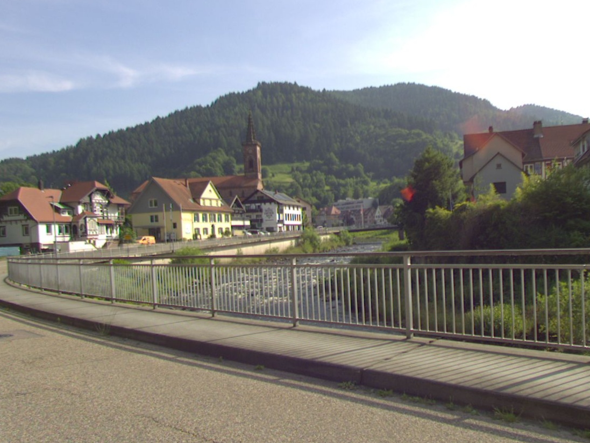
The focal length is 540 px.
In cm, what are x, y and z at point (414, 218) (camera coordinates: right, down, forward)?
(1236, -23, 5456)

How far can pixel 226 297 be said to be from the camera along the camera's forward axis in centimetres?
1024

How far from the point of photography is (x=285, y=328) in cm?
910

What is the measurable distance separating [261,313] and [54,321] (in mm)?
6178

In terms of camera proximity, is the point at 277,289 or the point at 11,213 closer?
the point at 277,289

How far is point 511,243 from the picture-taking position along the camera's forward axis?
43.5 m

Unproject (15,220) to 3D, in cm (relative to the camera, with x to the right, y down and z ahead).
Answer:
(-3974, 7, 7964)

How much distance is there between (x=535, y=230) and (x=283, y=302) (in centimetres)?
3440

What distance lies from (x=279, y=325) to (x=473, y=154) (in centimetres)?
6769

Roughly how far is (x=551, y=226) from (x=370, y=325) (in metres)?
35.4

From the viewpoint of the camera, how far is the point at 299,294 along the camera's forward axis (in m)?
8.72

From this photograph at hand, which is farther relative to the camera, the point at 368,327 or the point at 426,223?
the point at 426,223

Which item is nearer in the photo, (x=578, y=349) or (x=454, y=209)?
(x=578, y=349)

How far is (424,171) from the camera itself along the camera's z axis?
52.8m

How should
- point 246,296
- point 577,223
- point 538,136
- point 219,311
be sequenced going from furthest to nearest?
point 538,136 > point 577,223 > point 219,311 > point 246,296

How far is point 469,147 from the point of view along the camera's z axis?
72.5 metres

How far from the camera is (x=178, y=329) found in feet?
32.5

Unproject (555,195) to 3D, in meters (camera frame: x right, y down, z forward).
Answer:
(19.21, -1.88, 38.57)

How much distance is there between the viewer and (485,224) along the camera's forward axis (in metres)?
41.2

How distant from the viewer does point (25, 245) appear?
79.0m

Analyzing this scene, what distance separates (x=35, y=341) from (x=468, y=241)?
120 ft

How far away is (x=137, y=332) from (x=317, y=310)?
138 inches

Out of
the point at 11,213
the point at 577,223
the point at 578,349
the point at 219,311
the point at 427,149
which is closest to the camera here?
the point at 219,311
